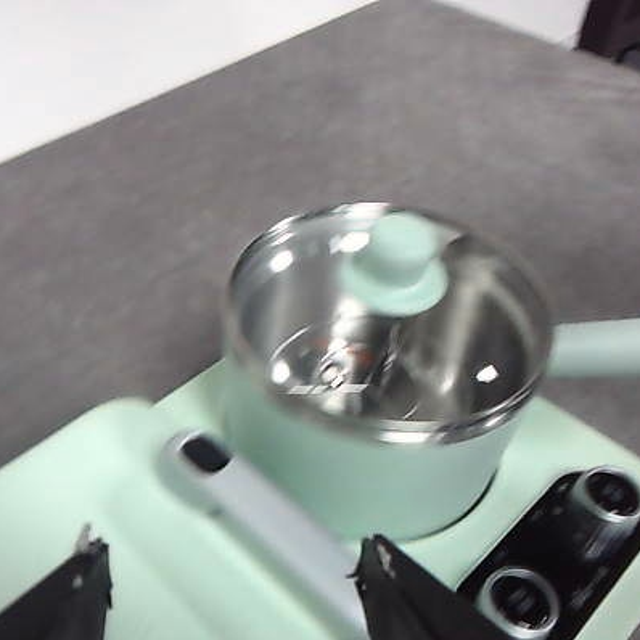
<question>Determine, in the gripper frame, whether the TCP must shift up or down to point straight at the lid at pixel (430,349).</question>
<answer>down</answer>
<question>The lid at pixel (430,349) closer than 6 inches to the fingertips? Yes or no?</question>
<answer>no</answer>
